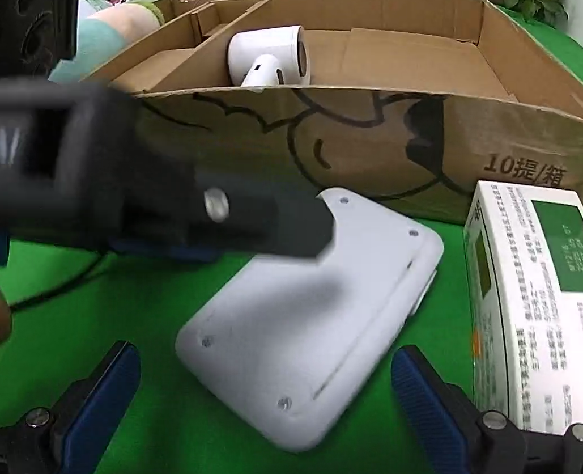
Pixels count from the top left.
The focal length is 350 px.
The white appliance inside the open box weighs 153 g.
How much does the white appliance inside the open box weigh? It weighs 153 g.
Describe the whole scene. A dark robotic gripper reaches over a green surface where a pale, round-cornered object lies. Behind it is an open brown cardboard box with a white appliance inside, and a printed carton stands to the right.
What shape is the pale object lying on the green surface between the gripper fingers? It is a flat rectangular block with rounded corners.
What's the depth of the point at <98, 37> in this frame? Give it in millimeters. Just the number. 217
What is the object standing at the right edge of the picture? It is a white carton with printed text and a green panel.
